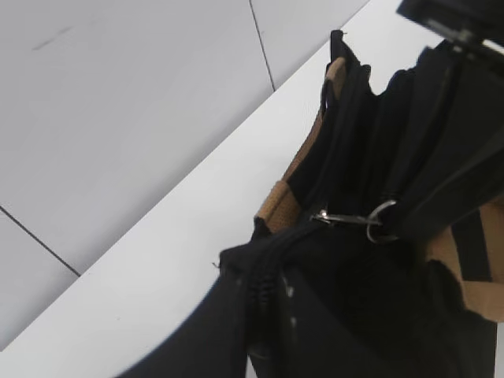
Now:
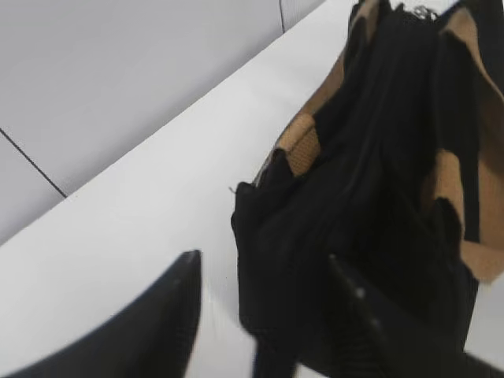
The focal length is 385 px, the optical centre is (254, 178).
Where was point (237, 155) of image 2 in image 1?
[239, 207]
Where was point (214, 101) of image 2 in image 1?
[209, 159]
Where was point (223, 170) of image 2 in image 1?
[227, 224]
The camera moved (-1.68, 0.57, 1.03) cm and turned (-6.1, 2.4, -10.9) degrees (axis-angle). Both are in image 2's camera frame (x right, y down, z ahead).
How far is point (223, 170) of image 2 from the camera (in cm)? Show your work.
Same point in image 1: (227, 224)
Lens distortion: small
Corrected for the turn = (227, 224) rotated by (6.1, -2.4, 10.9) degrees = (207, 176)
Shift in x = 207 - 223 = -16 px
Pixels from centre = 207 - 254 = -47 px
Depth = (focal length * move right - pixels from centre * move ahead) / shift = (385 * (-1.68) - (-47) * 1.03) / (-16) = (-646.8 - (-48.41)) / (-16) = -598.39 / (-16) = 37.4 cm
